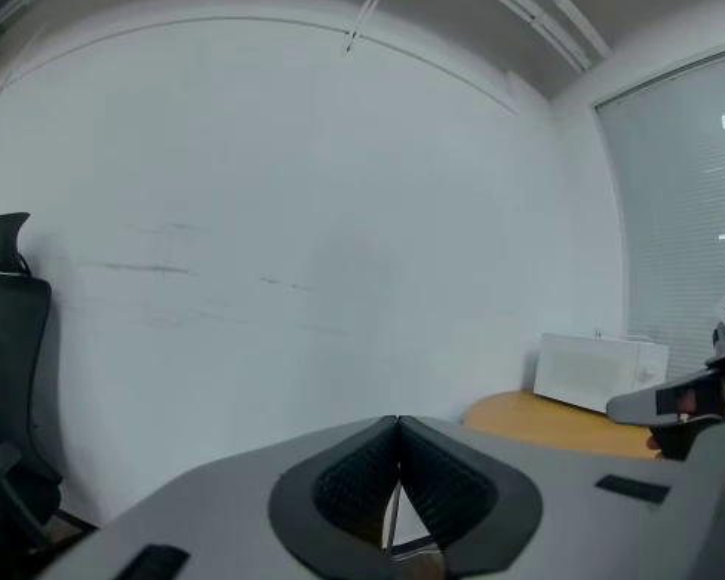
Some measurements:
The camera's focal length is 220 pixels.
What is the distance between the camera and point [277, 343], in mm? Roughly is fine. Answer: 514
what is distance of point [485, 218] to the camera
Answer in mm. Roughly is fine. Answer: 700
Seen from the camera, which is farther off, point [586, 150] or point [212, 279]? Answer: point [586, 150]
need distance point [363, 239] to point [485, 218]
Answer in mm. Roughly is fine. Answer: 457
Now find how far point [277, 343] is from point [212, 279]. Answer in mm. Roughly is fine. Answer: 211
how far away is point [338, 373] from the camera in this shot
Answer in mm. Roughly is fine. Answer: 544
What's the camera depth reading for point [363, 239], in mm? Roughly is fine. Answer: 583
